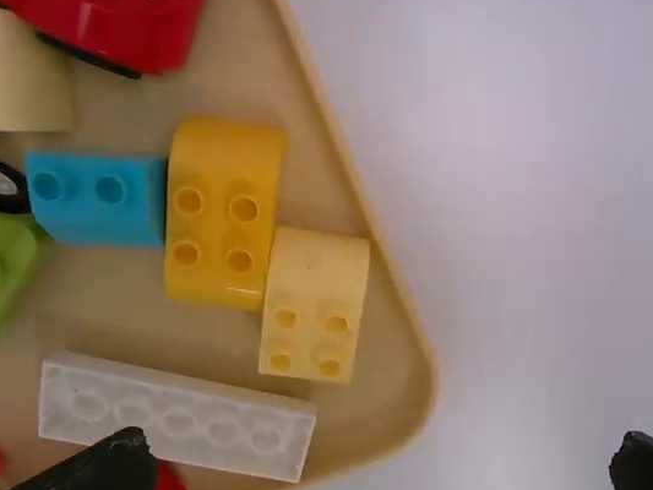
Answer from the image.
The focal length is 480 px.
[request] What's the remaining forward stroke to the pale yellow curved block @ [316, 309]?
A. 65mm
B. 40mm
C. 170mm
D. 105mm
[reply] A. 65mm
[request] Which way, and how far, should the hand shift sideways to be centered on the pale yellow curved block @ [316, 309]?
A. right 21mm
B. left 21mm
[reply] B. left 21mm
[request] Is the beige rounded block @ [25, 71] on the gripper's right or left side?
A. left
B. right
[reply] A. left
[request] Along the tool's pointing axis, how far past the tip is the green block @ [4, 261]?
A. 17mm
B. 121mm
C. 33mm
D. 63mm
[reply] D. 63mm
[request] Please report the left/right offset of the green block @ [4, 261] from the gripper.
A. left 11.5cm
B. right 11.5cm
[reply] A. left 11.5cm
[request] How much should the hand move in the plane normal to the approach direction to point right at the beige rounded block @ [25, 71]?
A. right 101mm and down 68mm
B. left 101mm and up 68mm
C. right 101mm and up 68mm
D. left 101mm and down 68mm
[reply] B. left 101mm and up 68mm
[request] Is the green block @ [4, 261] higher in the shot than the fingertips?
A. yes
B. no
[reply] A. yes
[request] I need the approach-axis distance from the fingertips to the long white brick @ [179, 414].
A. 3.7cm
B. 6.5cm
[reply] B. 6.5cm
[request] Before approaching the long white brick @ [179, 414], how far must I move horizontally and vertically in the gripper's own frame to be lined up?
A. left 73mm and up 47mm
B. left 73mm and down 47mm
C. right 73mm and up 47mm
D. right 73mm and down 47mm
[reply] B. left 73mm and down 47mm
